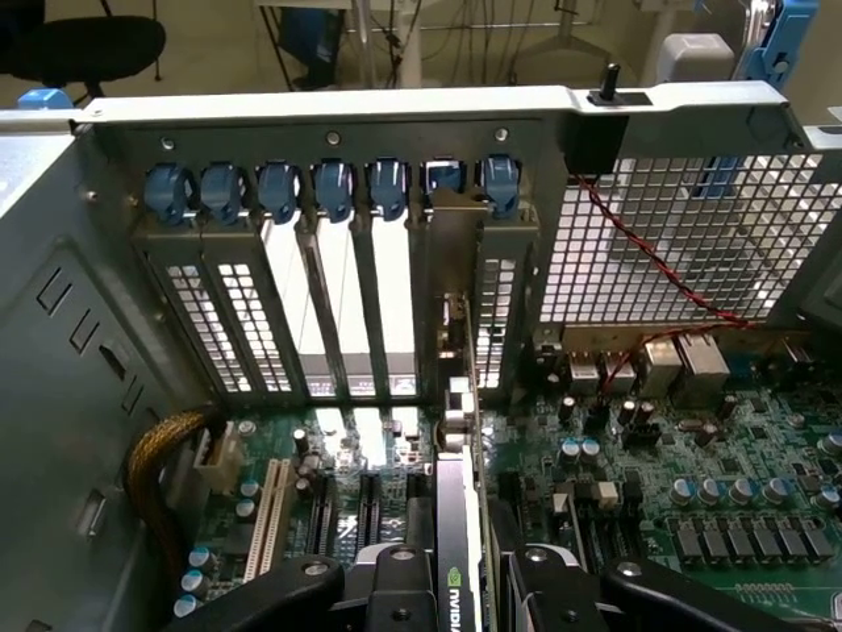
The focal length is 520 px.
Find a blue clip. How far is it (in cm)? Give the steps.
Pixel: (332, 184)
Edge pixels: (333, 159), (333, 221)
Span in the image = 221 - 159 = 62 px
Physical span ≈ 2.2 cm
Distance from the camera = focal length * physical span / span in the image = 520 * 2.2 / 62 = 18.5 cm
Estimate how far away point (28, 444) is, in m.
0.14
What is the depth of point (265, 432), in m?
0.26
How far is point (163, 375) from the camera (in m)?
0.21
